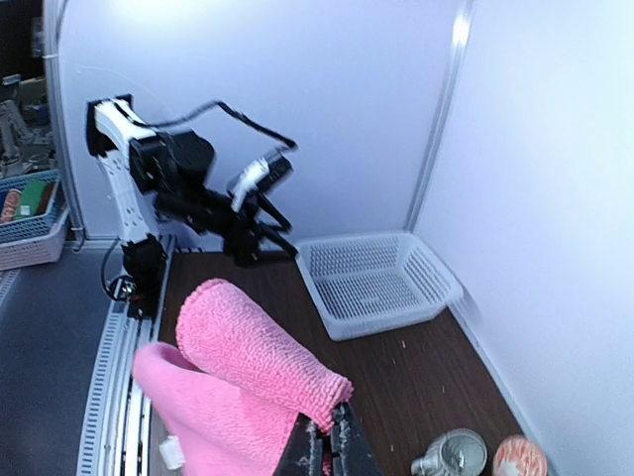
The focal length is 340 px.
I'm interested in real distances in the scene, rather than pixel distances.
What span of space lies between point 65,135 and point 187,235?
0.430m

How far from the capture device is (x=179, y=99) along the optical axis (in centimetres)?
69.5

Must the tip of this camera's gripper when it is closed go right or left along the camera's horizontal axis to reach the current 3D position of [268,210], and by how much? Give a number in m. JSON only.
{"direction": "left", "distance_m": 0.081}

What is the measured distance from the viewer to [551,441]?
0.475 m

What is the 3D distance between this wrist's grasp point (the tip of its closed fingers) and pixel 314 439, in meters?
0.023

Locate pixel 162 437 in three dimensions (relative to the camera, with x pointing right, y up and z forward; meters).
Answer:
(-0.266, -0.337, 0.449)

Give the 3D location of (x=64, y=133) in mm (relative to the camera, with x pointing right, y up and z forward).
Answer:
(-642, 256, 641)

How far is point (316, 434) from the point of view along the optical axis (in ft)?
0.237

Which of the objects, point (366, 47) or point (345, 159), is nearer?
point (366, 47)

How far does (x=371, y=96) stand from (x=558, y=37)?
0.480 meters

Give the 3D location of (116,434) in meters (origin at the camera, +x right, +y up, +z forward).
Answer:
(-0.349, -0.338, 0.427)

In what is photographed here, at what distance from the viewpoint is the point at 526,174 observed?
59.9 centimetres

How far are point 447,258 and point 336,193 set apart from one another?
0.363 metres

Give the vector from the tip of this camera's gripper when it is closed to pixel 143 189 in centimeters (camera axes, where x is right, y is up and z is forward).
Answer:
(-24.3, 11.7, 31.5)

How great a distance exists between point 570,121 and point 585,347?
410 millimetres

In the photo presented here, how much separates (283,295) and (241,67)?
538 millimetres

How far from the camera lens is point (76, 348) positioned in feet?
1.773

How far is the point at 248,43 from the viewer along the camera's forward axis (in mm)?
659

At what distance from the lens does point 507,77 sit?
61.6 cm

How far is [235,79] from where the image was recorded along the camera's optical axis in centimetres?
70.3

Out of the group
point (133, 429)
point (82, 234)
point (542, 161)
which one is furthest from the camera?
point (82, 234)

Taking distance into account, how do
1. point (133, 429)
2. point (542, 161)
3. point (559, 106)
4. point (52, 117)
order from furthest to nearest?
1. point (52, 117)
2. point (542, 161)
3. point (559, 106)
4. point (133, 429)

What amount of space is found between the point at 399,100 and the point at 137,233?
714 millimetres

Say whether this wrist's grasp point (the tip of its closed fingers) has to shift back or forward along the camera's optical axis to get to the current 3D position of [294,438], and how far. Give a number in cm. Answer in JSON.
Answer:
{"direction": "back", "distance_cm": 2.2}

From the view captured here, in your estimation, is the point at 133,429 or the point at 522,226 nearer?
the point at 133,429

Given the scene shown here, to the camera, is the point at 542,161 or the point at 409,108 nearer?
the point at 542,161

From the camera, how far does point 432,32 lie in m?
0.726
